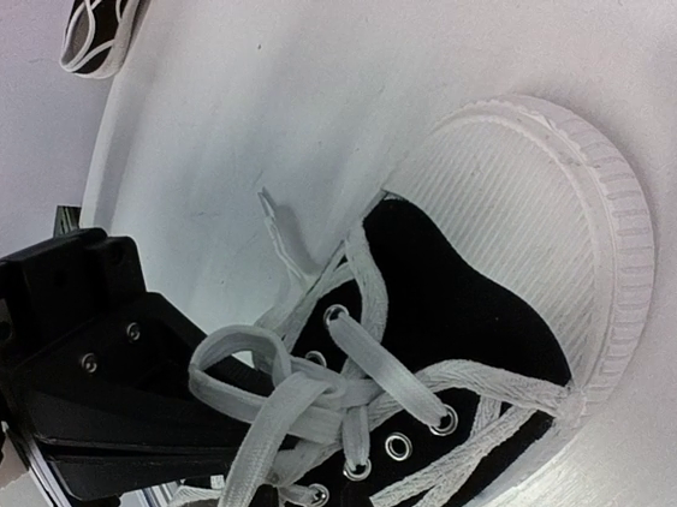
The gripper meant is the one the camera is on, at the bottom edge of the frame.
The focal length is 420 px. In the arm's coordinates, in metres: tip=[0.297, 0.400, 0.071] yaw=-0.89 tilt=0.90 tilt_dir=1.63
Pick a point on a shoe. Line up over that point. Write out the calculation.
Shoe: at (477, 302)
Going straight down, the gripper lands at: (375, 469)
Gap right in the picture ≈ 0.026 m
Gap up in the picture ≈ 0.047 m
Picture right, in the arm's axes = (cos(yaw), sin(yaw)) = (cos(-0.89), sin(-0.89)) = (0.629, -0.777)
Picture up, in the arm's axes = (-sin(yaw), cos(yaw)) = (0.777, 0.629)
Move = gap right × picture right + gap up × picture up = 0.026 × (0.629, -0.777) + 0.047 × (0.777, 0.629) = (0.053, 0.009) m
Target = tip + move = (0.297, 0.400) + (0.053, 0.009) = (0.350, 0.409) m
Distance to move = √(0.053² + 0.009²) = 0.054 m
Lined up already (within 0.02 m)? 0.054 ≥ 0.02, so no
